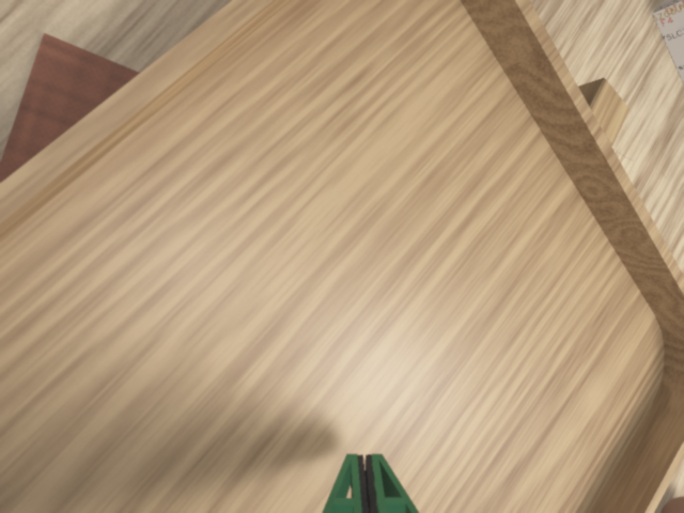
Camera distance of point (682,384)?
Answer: 0.234 meters.
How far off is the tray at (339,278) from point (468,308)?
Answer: The distance is about 0.061 meters.
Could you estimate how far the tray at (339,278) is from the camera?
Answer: Estimated at 0.159 meters.
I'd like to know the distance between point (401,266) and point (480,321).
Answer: Somewhere around 0.046 meters.
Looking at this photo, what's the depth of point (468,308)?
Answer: Roughly 0.185 meters from the viewpoint.
